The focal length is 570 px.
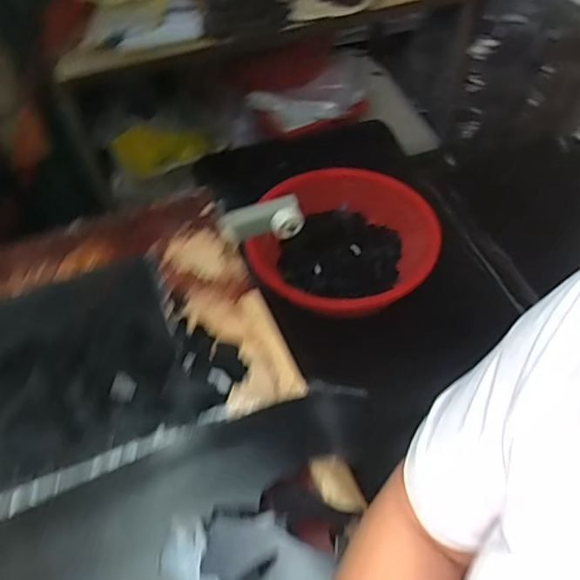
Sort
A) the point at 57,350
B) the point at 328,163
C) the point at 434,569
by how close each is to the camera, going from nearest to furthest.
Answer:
the point at 434,569 → the point at 57,350 → the point at 328,163

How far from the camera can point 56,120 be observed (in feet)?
4.925

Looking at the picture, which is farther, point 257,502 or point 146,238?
point 146,238

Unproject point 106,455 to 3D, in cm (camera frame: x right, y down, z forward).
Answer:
(-17.8, 16.1, 55.0)

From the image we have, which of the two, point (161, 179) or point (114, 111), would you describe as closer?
point (114, 111)

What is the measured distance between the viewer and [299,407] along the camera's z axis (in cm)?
58.7

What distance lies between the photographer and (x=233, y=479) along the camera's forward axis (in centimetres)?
53.4

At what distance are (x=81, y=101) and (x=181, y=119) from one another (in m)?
0.310

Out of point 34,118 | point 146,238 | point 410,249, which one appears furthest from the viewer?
point 34,118

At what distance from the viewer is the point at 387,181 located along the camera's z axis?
1.223m

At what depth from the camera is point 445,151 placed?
6.571ft

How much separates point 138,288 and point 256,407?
23.3cm

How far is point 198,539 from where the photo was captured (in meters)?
0.496

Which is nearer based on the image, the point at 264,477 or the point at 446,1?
the point at 264,477

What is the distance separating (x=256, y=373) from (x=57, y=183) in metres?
1.257

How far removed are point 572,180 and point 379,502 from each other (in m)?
1.439

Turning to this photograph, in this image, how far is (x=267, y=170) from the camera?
1630mm

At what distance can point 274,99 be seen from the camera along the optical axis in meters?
1.797

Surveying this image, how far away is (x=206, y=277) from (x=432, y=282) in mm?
744

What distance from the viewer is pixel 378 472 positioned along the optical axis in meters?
0.537

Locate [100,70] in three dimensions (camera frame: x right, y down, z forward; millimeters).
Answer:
(-479, -556, 1435)

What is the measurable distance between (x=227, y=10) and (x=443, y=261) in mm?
804

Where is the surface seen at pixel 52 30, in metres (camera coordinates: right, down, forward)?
(-0.569, -0.624, 1.360)
